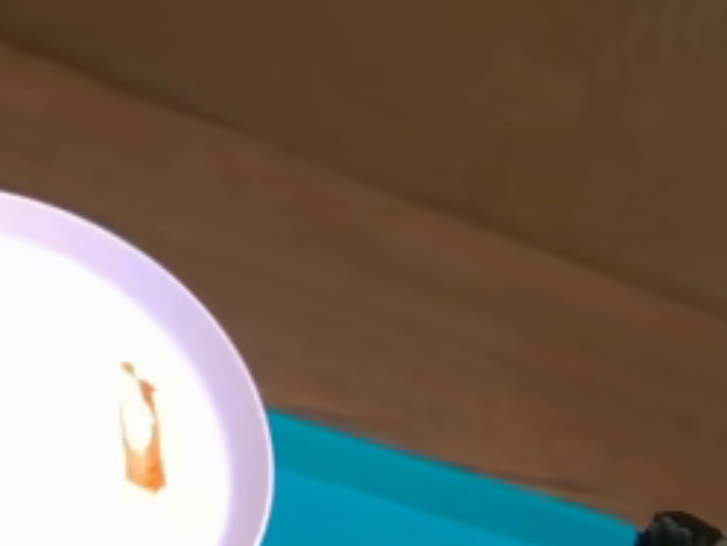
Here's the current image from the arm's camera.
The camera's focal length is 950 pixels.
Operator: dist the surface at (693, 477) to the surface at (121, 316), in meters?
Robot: It comes to 0.328m.
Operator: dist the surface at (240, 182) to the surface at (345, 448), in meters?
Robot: It comes to 0.221m.
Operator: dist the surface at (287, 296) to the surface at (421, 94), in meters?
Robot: It comes to 0.206m.
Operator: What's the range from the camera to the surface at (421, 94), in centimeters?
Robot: It's 62.5cm away.
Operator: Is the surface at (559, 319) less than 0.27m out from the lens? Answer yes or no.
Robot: no
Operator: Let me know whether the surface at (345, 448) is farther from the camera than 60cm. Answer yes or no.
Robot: no
